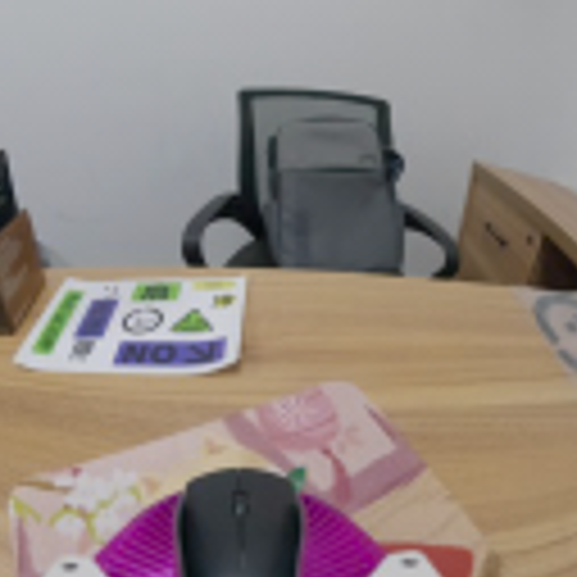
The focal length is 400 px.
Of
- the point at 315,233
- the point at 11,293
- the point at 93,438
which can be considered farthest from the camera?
the point at 315,233

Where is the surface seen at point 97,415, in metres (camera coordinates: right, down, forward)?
(-0.135, 0.087, 0.248)

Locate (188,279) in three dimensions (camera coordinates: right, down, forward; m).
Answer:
(-0.103, -0.011, 0.405)

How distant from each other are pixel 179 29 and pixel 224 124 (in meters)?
0.42

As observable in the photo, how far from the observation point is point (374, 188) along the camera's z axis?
3.109 ft

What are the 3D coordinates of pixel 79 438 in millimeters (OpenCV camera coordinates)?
(-142, 99, 230)

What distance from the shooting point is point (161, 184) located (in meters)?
1.47

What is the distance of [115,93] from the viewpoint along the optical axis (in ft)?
4.12

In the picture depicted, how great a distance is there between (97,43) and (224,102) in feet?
1.82

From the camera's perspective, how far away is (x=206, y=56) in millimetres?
1223

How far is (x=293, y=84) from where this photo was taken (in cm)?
129.7

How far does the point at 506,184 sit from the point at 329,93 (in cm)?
54.1

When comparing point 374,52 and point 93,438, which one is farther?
point 374,52

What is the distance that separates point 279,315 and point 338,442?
0.15 m

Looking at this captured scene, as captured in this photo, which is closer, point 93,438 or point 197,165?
point 93,438

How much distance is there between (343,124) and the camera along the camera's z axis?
96.1 centimetres

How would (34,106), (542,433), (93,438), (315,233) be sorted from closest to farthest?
(93,438)
(542,433)
(315,233)
(34,106)

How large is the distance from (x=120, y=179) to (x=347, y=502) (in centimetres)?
152.1

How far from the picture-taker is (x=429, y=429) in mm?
261

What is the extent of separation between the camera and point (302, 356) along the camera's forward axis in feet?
1.04

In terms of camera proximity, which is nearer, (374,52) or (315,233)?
(315,233)

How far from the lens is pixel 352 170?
3.114ft

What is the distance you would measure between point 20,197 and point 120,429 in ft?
5.40
